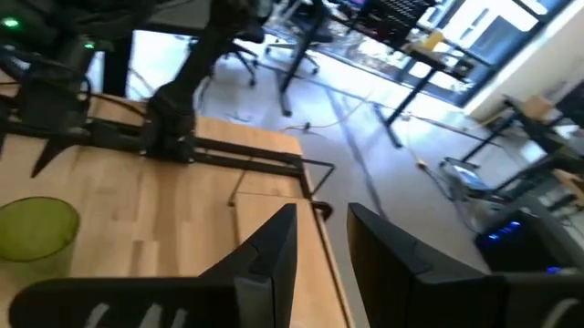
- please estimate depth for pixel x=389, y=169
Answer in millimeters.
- around 2981 mm
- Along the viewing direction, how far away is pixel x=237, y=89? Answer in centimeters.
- around 271.5 cm
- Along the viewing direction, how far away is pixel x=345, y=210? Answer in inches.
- around 89.4 in
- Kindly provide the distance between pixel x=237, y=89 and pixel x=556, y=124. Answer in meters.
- around 2.958 m
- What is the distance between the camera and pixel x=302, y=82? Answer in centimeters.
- around 340.7 cm
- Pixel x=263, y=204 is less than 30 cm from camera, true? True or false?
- false
